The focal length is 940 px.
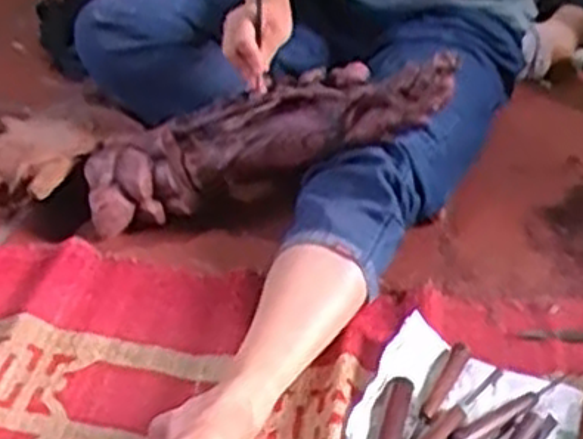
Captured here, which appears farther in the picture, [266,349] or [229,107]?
[229,107]

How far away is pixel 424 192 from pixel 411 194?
0.099 feet

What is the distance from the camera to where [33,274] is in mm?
991

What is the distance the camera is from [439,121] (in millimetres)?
1040

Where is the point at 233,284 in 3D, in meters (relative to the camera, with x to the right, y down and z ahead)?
(-0.060, 0.067, 0.977)

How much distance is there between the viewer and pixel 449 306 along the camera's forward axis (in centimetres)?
99.3

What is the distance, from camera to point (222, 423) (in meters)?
0.743

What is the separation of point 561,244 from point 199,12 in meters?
0.498

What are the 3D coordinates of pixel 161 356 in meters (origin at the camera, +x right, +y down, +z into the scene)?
(-0.126, 0.133, 0.909)

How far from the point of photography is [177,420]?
0.779 m

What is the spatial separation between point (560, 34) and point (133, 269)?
82.4 centimetres

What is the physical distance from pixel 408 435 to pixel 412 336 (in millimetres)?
112

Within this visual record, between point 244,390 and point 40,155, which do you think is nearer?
point 244,390

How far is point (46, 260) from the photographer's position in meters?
1.020

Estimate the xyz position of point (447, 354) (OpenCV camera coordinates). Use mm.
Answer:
(152, 130, 909)

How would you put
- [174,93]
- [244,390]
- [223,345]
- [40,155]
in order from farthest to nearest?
[174,93] > [40,155] > [223,345] > [244,390]

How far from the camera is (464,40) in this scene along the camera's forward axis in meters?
1.136

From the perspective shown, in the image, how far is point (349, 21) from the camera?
1.273 meters

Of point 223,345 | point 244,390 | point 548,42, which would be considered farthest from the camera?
point 548,42

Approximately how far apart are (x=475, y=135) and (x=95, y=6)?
1.522ft

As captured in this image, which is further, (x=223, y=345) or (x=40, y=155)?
(x=40, y=155)

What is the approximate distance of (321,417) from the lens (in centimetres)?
84.3

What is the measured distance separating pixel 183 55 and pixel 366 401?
454mm
